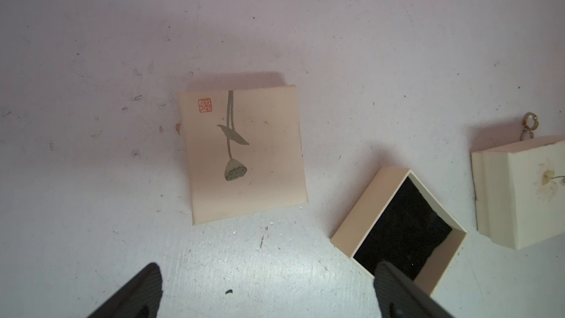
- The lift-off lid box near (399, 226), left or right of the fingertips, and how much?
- Right by 11.2 cm
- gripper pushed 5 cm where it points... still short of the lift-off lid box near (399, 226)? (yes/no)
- Yes
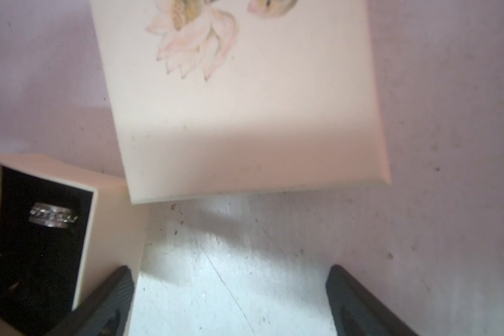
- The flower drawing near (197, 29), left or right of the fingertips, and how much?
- Left by 1.2 cm
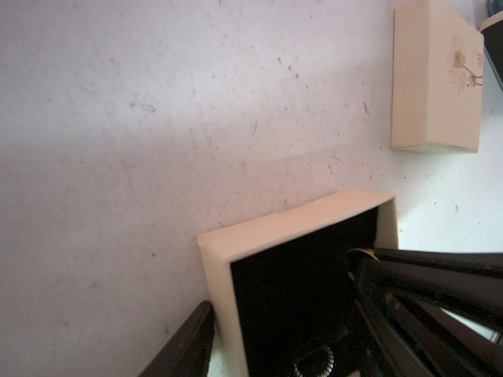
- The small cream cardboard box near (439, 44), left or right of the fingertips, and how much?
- Right by 9.9 cm
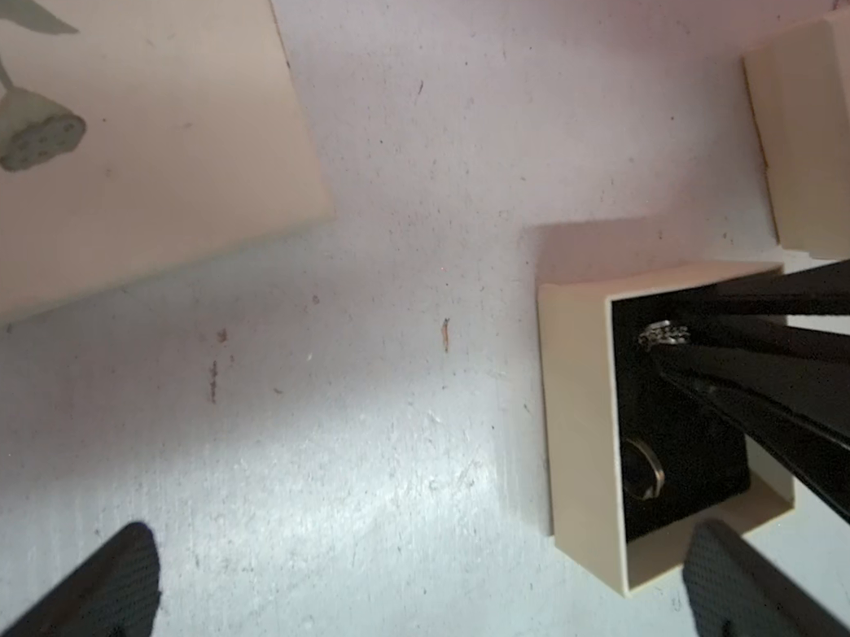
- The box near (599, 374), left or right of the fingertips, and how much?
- Right by 5.5 cm
